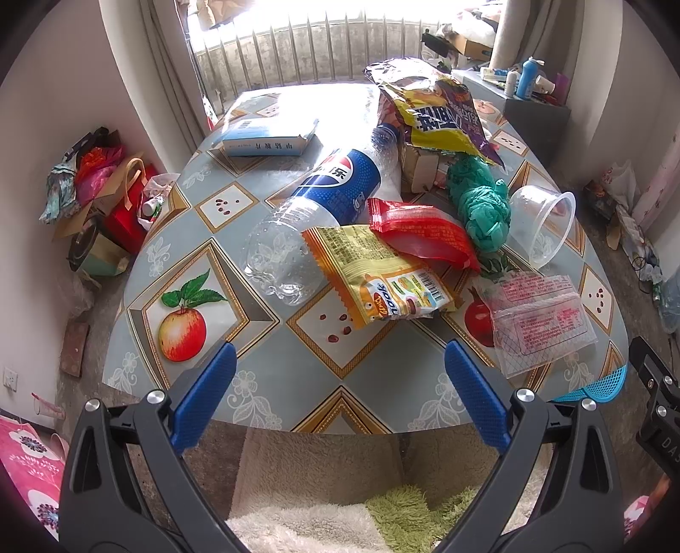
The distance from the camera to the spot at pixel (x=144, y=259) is 0.26 m.
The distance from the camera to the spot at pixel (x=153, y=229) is 0.29 m.
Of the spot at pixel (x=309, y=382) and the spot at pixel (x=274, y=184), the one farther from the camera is the spot at pixel (x=274, y=184).
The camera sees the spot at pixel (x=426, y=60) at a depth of 1.57 m.
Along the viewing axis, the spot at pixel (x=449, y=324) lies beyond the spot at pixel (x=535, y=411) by 0.15 m.
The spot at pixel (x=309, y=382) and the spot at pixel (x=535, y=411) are 0.16 m apart.
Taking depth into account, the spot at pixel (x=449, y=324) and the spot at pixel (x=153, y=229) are 0.37 m apart.
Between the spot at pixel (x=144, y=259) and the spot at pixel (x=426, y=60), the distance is 2.38 m.
